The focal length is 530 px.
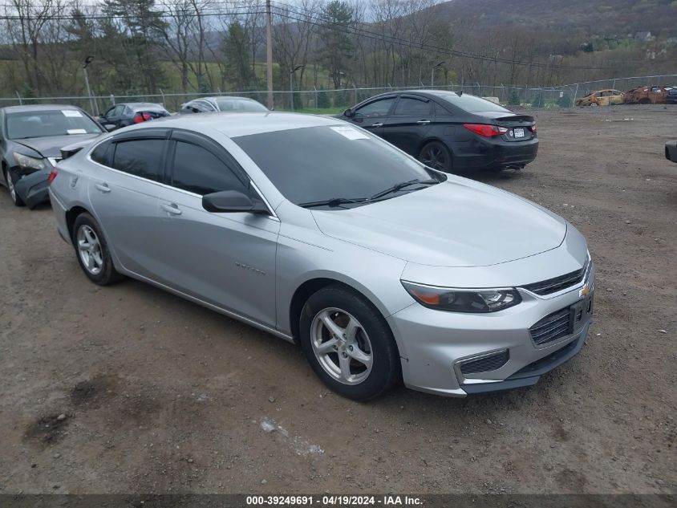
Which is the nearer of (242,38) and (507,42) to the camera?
(242,38)

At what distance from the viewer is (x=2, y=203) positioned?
8.67 metres

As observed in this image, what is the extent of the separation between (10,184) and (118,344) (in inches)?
235

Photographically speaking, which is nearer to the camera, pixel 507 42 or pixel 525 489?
pixel 525 489

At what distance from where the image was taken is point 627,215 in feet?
23.2

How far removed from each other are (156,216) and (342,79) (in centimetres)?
6166

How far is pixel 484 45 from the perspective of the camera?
68.2 m

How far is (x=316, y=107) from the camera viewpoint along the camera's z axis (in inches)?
1238

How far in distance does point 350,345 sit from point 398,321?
1.41ft

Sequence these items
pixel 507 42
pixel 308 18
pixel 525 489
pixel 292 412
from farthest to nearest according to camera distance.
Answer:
pixel 507 42
pixel 308 18
pixel 292 412
pixel 525 489

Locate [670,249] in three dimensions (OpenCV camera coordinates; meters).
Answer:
(3.59, -0.04, 5.69)

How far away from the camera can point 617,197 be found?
807 centimetres

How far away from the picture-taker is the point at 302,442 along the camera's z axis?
9.57ft

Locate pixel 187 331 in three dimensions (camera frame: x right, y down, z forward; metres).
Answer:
(-1.21, 0.62, 4.20)

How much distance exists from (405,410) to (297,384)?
0.74 meters

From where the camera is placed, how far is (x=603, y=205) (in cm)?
758

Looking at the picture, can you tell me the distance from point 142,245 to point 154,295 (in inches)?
28.5

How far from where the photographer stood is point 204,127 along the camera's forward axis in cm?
406

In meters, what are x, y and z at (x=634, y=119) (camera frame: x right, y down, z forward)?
(12.96, -5.88, 23.04)

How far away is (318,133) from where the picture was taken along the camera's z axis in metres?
4.27

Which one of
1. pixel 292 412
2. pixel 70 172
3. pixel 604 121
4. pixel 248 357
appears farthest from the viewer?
pixel 604 121

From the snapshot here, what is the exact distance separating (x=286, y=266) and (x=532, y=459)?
1.76 metres

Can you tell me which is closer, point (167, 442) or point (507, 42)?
point (167, 442)
